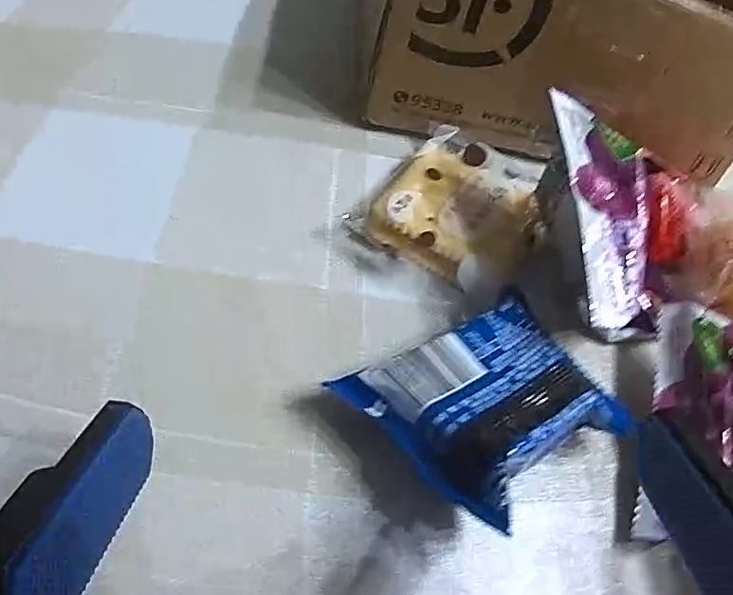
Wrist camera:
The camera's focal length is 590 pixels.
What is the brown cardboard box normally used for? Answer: It is normally used for packing and shipping goods.
Need depth of the checked tablecloth at (78, 137) from the camera. (Unit: centimetres) Answer: 24.3 cm
How far away does the yellow cake pack at (448, 213) sit from the point where this was shot? (Unit: centimetres) Answer: 23.4 cm
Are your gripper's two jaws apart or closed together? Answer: The two jaws are apart, with a wide gap between them.
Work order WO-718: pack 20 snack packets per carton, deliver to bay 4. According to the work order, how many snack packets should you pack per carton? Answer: 20 packets
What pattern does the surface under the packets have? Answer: It has a pale checked pattern of white and beige squares.
